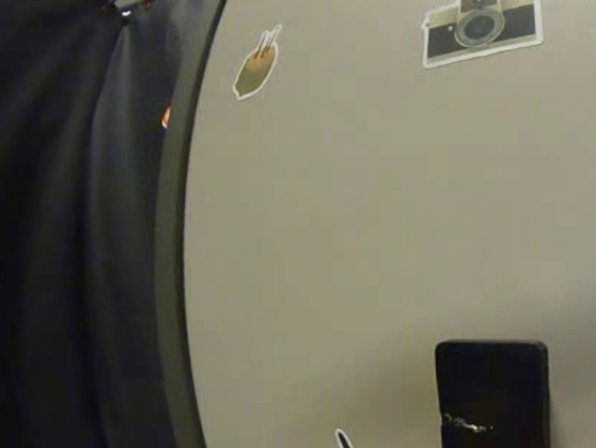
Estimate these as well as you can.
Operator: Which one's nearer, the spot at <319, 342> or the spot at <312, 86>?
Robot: spot at <319, 342>
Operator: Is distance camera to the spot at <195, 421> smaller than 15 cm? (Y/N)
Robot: N
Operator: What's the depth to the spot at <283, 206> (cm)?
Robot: 21.8
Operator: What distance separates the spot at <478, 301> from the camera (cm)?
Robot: 14.1
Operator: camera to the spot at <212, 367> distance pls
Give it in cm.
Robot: 24.7
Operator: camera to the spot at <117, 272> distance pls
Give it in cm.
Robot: 75.8
